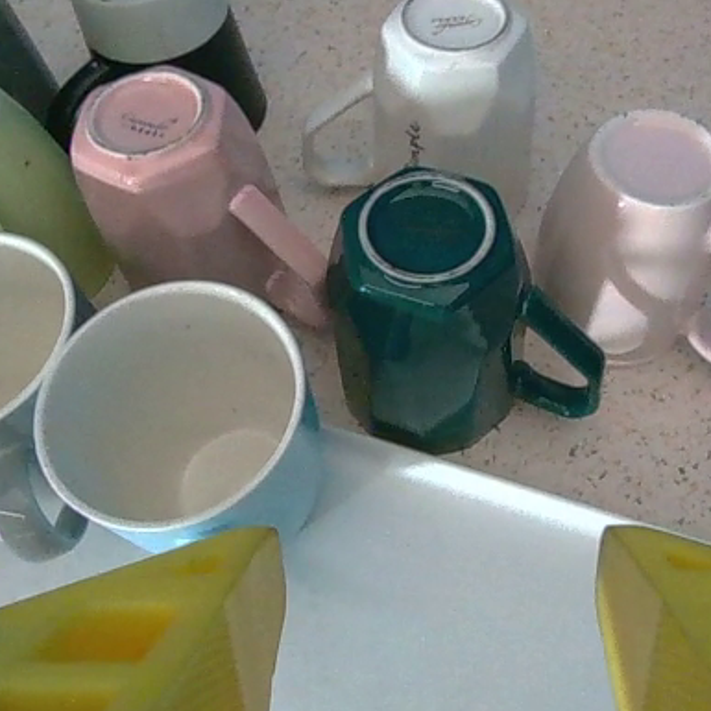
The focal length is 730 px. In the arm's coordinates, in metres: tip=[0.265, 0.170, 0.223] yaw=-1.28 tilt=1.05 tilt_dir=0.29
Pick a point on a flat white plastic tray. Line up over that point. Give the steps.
Flat white plastic tray: pixel (464, 584)
Going straight down, the gripper lands at: (439, 704)
Gap right in the picture ≈ 0.010 m
Gap up in the picture ≈ 0.042 m
Picture right, in the arm's axes = (cos(yaw), sin(yaw)) = (cos(-1.28), sin(-1.28)) = (0.287, -0.958)
Picture up, in the arm's axes = (-sin(yaw), cos(yaw)) = (0.958, 0.287)
Move = gap right × picture right + gap up × picture up = 0.010 × (0.287, -0.958) + 0.042 × (0.958, 0.287) = (0.043, 0.002) m
New position = tip + move = (0.265, 0.170) + (0.043, 0.002) = (0.308, 0.172) m
Length of the move = √(0.043² + 0.002²) = 0.043 m
Lined up already (within 0.02 m)? 0.043 ≥ 0.02, so no
